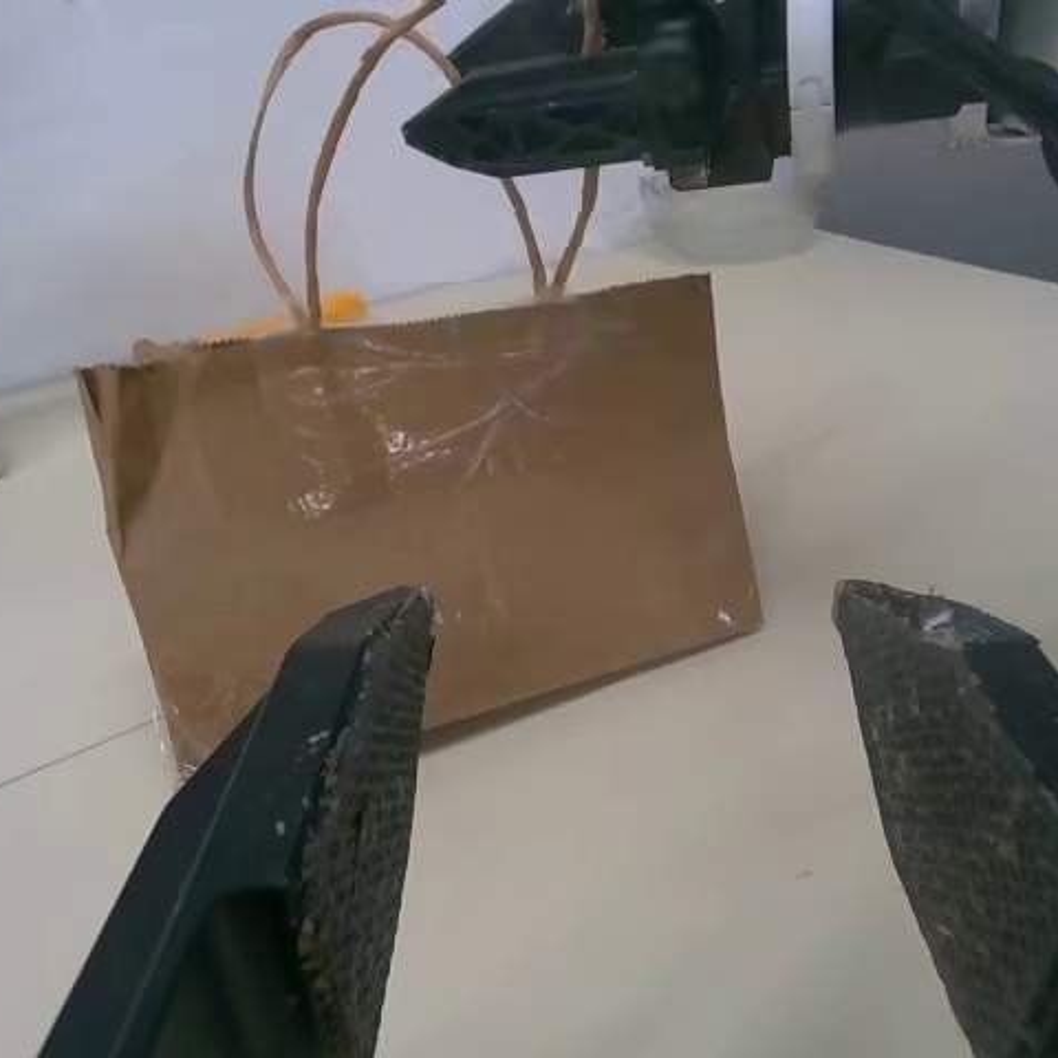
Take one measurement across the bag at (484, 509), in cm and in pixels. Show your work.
Real size ≈ 19.4 cm
Endpoints: (119, 572), (732, 467)
Size in pixels = √((732 − 119)² + (572 − 467)²) = 622 px
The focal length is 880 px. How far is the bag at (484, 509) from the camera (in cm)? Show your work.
Distance from the camera = focal length × real size / size in pixels = 880 × 19.4 / 622 = 27.4 cm
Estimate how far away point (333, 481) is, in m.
0.260
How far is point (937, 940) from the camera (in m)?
0.078
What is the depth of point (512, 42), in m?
0.231
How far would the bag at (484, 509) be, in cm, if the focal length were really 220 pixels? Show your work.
Distance from the camera = focal length × real size / size in pixels = 220 × 19.4 / 622 = 6.9 cm
